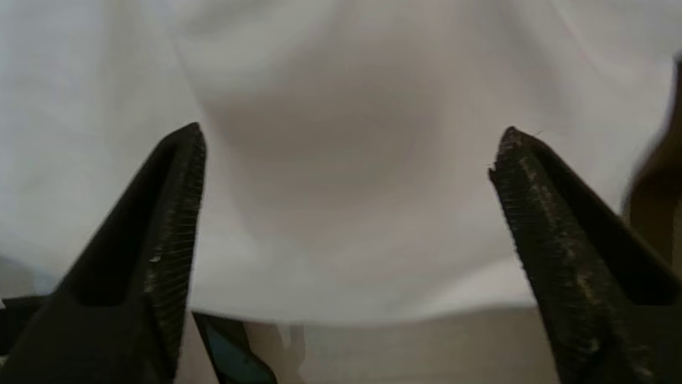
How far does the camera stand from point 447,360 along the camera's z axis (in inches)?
35.66

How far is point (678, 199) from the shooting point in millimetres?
810

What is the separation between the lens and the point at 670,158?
0.881 meters

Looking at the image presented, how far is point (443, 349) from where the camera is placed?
90.1 cm

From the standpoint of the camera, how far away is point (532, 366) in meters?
0.927

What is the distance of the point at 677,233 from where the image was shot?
2.662 ft

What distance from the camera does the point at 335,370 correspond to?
888mm

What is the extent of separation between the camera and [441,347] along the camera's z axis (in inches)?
35.42
